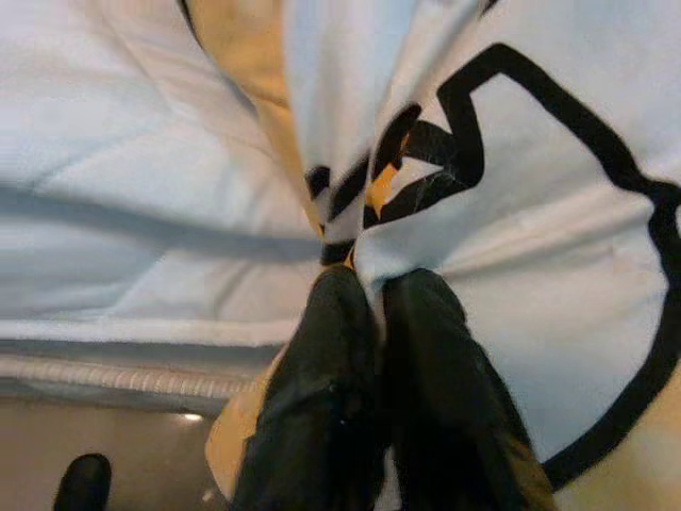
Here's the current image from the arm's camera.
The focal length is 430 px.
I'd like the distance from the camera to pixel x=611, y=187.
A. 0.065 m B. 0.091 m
B
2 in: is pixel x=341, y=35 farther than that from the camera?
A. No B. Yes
B
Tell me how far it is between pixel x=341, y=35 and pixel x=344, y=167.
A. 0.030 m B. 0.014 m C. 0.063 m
A
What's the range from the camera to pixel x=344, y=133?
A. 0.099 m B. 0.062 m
A
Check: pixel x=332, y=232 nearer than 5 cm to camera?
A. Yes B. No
B
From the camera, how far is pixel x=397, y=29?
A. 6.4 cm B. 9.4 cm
B
